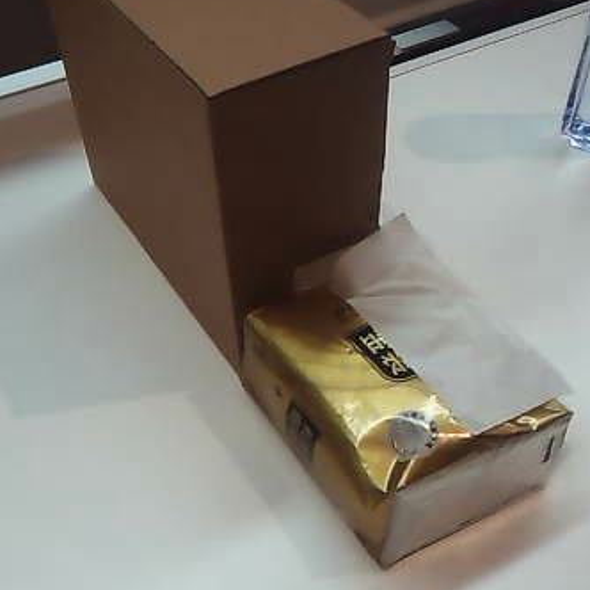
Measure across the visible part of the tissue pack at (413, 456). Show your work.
Real size ~ 15.0 cm
Edges: (242, 372), (507, 502)
Apparent size = sqrt((507 - 242)**2 + (502 - 372)**2) = 295 px
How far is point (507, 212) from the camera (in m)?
0.552
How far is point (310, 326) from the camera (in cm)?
39.5
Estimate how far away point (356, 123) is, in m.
0.368
